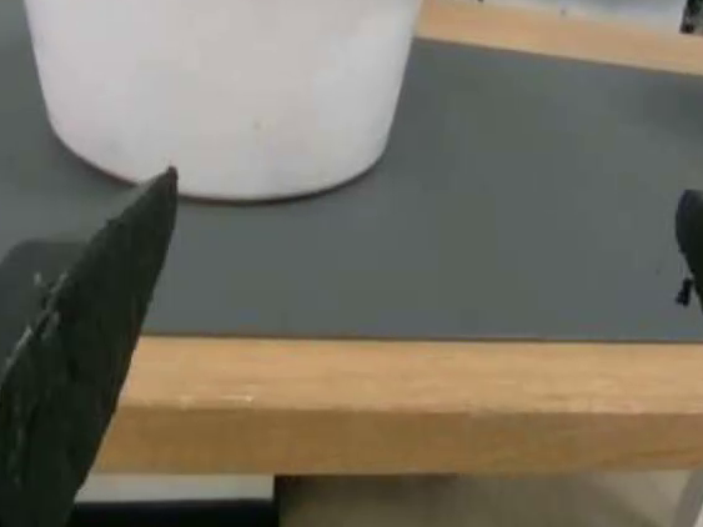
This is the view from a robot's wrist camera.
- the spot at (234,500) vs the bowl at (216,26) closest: the bowl at (216,26)
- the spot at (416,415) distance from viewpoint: 23.6 centimetres
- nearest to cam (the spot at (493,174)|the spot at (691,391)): the spot at (691,391)
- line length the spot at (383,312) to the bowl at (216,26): 11.4 centimetres
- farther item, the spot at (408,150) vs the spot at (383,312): the spot at (408,150)
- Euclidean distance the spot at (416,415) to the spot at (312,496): 105.3 centimetres
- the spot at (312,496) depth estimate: 124.0 centimetres
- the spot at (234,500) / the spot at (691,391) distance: 101.8 centimetres
